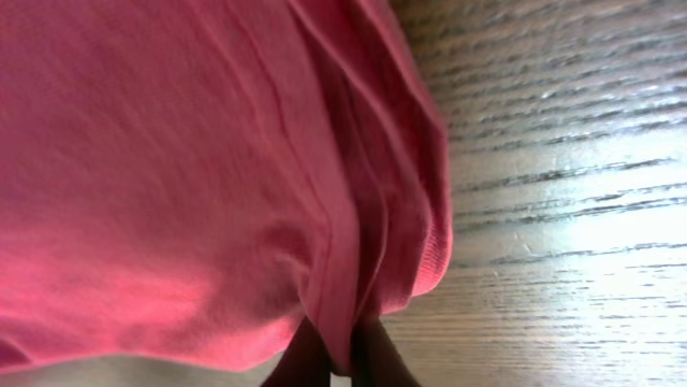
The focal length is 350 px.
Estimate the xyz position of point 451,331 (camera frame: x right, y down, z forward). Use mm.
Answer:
(30, 37, 93)

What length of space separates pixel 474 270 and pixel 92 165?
9.8 centimetres

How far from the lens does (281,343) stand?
11.0 cm

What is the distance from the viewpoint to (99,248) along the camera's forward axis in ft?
0.349

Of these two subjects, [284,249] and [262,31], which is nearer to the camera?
[262,31]

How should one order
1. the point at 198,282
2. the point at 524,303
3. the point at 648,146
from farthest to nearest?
the point at 198,282, the point at 524,303, the point at 648,146

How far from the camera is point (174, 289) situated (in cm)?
11.0

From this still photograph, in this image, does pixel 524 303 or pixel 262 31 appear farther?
pixel 524 303

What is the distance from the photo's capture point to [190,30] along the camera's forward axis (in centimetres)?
6.5

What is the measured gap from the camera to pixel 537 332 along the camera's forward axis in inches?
3.39

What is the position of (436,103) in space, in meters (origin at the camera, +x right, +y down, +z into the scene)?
(0.017, -0.016, 0.062)

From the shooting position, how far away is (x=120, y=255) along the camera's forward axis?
106 millimetres

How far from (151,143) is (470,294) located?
0.084 metres

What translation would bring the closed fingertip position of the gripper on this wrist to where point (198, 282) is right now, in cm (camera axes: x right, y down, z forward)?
(-4.3, -0.7, 1.1)

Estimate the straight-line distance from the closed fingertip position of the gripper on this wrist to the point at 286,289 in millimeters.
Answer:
17

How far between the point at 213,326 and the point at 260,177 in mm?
63

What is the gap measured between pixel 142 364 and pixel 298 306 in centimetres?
9.4

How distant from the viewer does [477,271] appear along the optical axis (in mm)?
80

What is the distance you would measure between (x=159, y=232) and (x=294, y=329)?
48 millimetres

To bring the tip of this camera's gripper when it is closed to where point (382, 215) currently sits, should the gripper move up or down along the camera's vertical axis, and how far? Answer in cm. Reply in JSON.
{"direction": "up", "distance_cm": 3.0}

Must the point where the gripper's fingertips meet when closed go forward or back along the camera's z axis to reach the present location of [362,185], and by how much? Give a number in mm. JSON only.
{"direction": "back", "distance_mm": 21}

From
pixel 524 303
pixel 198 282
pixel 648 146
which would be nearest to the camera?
pixel 648 146

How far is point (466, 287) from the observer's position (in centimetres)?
8.3

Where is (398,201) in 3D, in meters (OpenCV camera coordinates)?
(0.012, 0.002, 0.074)

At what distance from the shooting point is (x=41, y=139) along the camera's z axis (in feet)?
0.284
